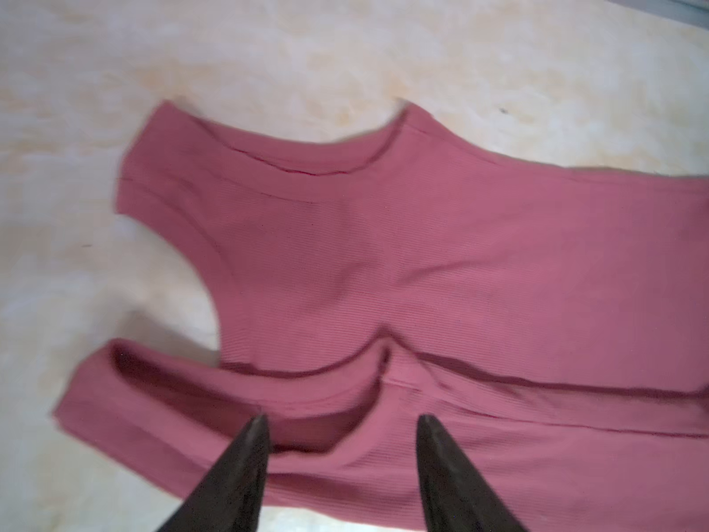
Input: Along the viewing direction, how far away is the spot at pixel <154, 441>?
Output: 16.5 cm
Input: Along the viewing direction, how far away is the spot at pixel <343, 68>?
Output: 23.2 cm
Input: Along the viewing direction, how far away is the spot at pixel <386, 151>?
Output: 22.8 cm
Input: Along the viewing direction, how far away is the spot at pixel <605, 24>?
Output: 28.8 cm
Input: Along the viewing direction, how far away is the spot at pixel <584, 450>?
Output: 22.1 cm
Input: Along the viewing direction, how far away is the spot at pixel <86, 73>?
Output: 19.5 cm
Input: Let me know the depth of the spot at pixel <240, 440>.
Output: 7.8 cm
